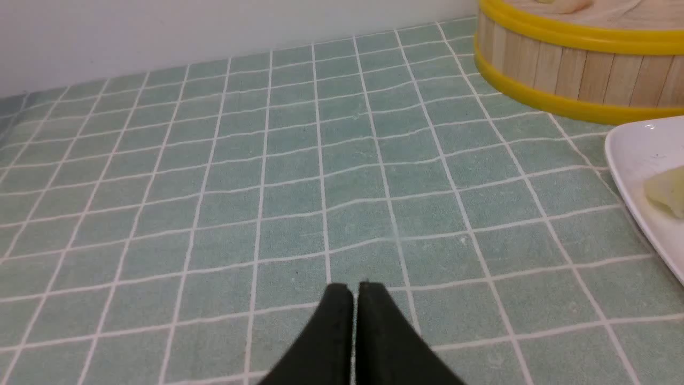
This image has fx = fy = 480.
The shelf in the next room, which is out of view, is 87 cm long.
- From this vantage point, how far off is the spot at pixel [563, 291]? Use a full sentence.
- Relative to the camera, the spot at pixel [563, 291] sits at a depth of 26.4 cm.
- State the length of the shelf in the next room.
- The shelf in the next room is 87 cm long.
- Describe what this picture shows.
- A pale green surface with a grid of whitish lines has a round, yellow-rimmed container with wood-look sides and part of a white dish at its right, with dark gripper fingers at the bottom edge.
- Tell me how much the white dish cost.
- The photo can't tell me that.
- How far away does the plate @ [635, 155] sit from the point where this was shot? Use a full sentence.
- Along the camera's viewing axis, the plate @ [635, 155] is 32.0 cm out.
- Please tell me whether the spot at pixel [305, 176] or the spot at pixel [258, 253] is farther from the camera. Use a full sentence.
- Out of the spot at pixel [305, 176] and the spot at pixel [258, 253], the one further from the camera is the spot at pixel [305, 176].
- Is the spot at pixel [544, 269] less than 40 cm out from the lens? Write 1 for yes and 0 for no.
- 1
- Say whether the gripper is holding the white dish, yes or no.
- No, it isn't.
